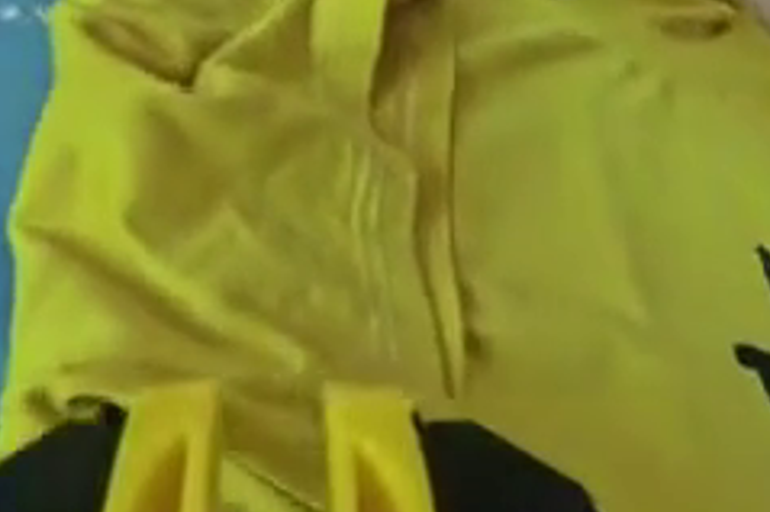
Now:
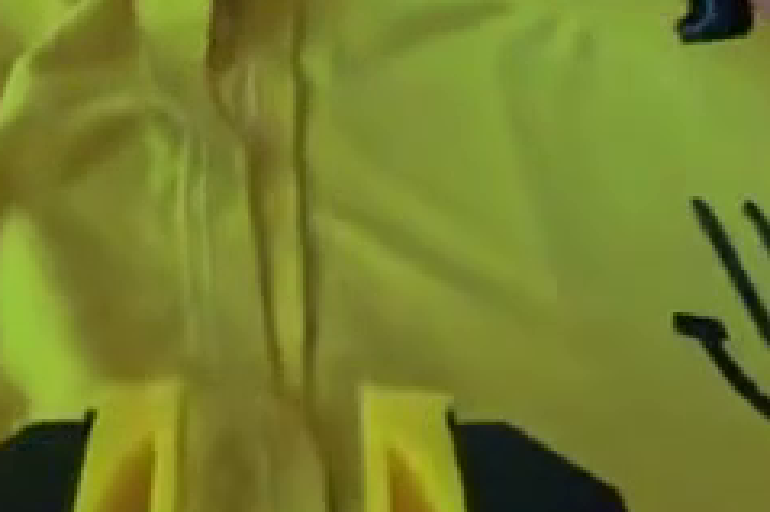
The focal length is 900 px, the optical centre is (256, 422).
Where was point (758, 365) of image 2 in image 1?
out of view
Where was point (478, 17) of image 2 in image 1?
[570, 54]
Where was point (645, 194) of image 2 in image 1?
[717, 236]
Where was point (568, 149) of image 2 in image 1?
[649, 184]
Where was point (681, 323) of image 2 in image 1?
[742, 353]
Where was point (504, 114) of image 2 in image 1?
[594, 144]
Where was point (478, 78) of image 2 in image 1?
[572, 109]
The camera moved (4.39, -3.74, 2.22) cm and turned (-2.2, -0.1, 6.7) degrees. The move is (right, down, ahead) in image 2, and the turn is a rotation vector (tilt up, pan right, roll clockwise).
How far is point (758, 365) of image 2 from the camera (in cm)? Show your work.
In image 1: out of view, so can't triangulate
Estimated depth ≈ 45.1 cm
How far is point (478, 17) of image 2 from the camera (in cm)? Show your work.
In image 1: (570, 54)
Lens distortion: too large to triangulate
Estimated depth ≈ 52.5 cm
